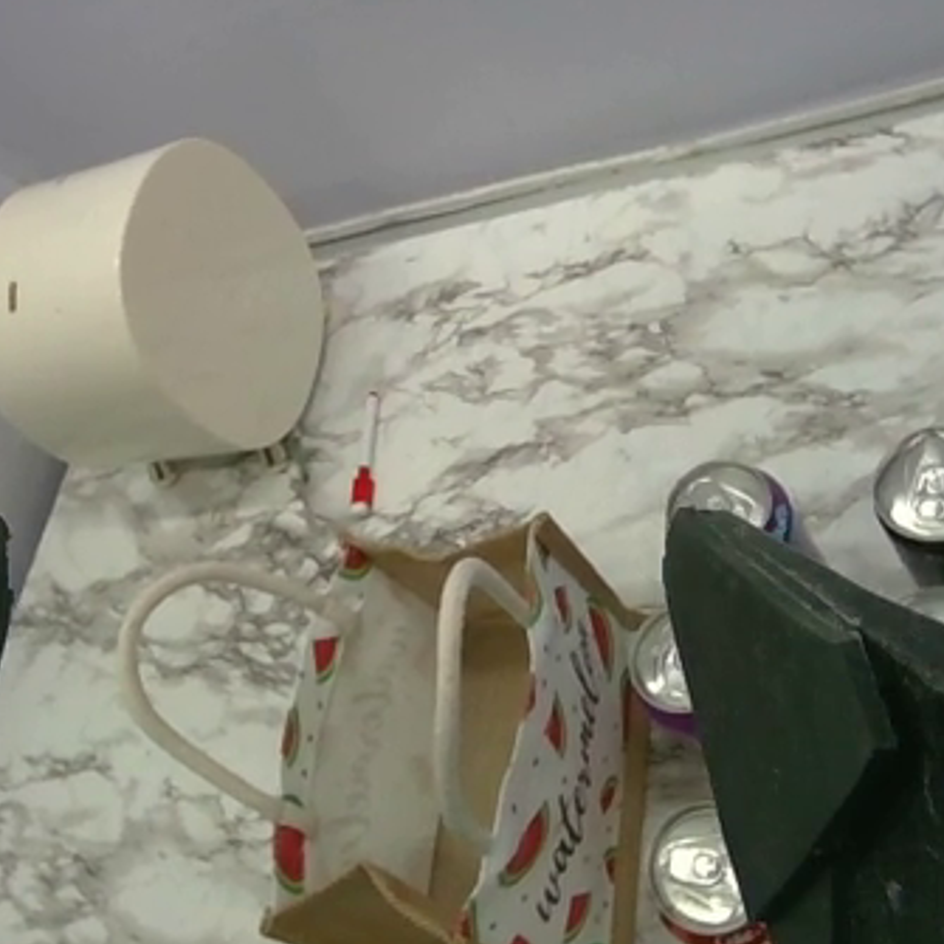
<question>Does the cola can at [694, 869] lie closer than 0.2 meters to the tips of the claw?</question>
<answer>nope</answer>
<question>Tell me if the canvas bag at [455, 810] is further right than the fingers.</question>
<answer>yep</answer>
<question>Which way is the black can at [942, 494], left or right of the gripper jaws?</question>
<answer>right</answer>
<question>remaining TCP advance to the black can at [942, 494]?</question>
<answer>0.182 meters</answer>
